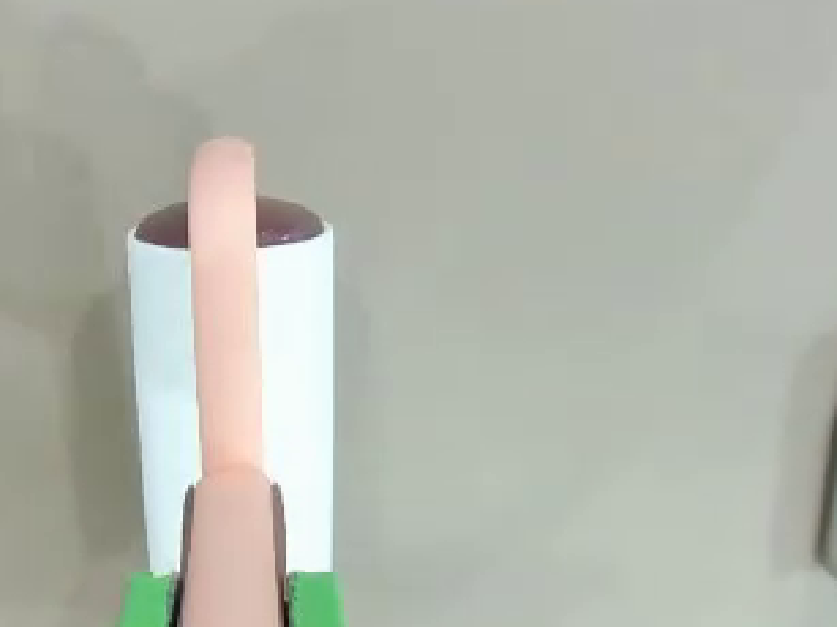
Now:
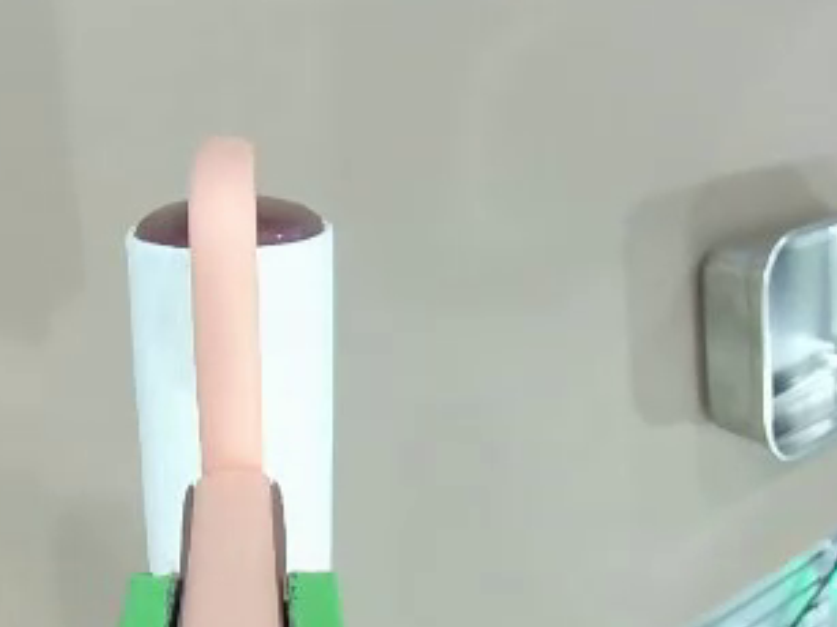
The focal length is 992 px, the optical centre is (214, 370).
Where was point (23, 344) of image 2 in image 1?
hidden
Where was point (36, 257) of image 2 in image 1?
hidden
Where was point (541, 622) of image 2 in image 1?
out of view
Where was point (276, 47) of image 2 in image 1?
[511, 164]
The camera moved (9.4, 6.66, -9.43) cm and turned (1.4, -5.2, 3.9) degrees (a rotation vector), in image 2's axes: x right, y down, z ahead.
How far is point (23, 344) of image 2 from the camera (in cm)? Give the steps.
In image 1: hidden, so can't triangulate
Depth ≈ 37.5 cm
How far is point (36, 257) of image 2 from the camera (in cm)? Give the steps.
In image 1: hidden, so can't triangulate
Depth ≈ 37.1 cm
